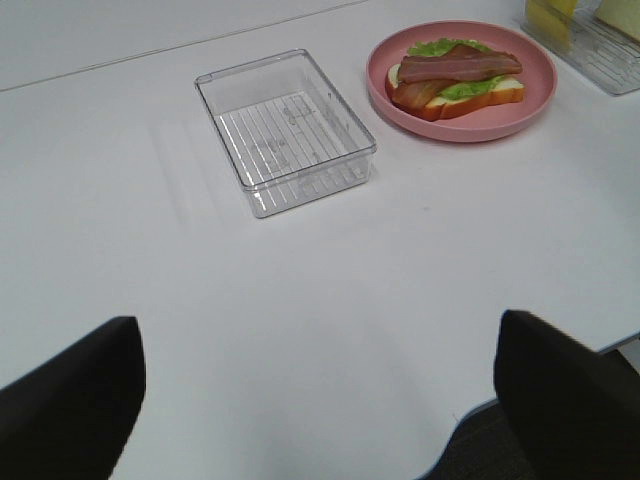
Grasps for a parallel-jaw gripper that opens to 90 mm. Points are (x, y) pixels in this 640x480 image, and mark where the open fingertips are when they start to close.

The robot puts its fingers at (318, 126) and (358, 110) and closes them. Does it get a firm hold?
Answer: Yes

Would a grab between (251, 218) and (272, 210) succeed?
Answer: No

